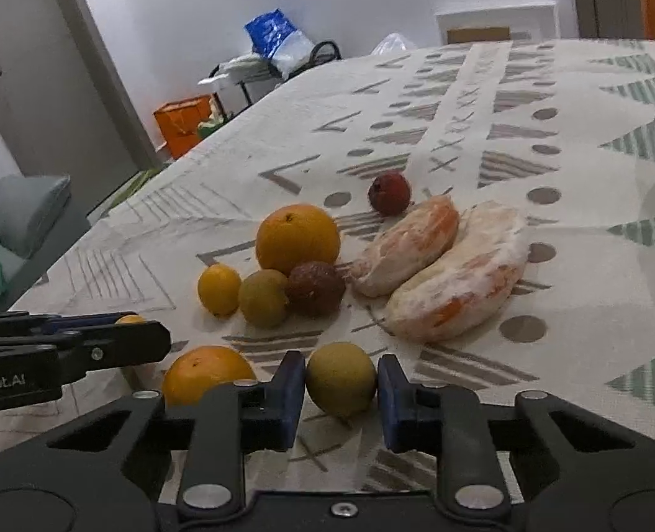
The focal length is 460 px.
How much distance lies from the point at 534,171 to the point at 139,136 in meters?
2.76

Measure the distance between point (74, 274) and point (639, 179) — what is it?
0.39 metres

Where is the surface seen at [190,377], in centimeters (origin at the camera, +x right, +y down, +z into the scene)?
(-4.6, 3.7, 14.7)

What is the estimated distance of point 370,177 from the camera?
291 mm

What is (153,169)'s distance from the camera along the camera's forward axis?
270.0 centimetres

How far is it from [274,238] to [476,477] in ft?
0.57

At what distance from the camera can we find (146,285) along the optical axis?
27.9 centimetres

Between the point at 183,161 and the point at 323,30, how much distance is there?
1.65 metres

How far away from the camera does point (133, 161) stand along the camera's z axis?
2.71m

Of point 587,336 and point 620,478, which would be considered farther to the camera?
point 587,336

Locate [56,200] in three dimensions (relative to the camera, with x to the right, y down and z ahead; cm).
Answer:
(-92.2, -21.6, 137.0)

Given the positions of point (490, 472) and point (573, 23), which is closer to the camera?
point (490, 472)

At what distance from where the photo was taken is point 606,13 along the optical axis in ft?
3.94

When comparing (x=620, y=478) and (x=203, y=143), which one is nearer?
(x=620, y=478)

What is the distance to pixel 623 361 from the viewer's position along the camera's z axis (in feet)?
0.46

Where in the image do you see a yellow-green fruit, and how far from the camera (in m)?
(342, 380), 0.140 m

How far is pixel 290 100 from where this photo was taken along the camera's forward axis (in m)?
0.49

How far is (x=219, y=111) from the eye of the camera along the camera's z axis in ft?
7.12
